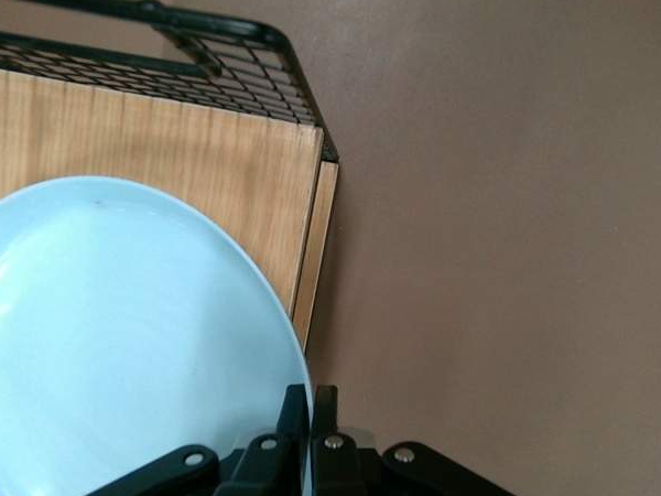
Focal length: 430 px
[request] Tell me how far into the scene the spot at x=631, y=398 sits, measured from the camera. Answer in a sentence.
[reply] The photo places the spot at x=631, y=398 at a depth of 13.5 inches.
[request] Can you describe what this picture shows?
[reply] A black gripper pinches the rim of a light blue plate in front of a wooden cabinet or box with a black wire basket on it, against a plain brown surface.
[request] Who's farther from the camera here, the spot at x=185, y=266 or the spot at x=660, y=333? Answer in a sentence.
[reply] Of the spot at x=185, y=266 and the spot at x=660, y=333, the camera is farther from the spot at x=660, y=333.
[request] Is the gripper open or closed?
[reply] The gripper is closed on the rim of a plate.
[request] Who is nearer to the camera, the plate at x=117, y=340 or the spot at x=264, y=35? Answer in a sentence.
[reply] Depth-wise, of the plate at x=117, y=340 and the spot at x=264, y=35, the nearer is the spot at x=264, y=35.
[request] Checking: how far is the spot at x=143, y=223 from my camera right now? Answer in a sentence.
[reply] The scene depth at the spot at x=143, y=223 is 6.3 inches.
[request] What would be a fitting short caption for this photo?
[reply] Robot gripper holding a plate's edge
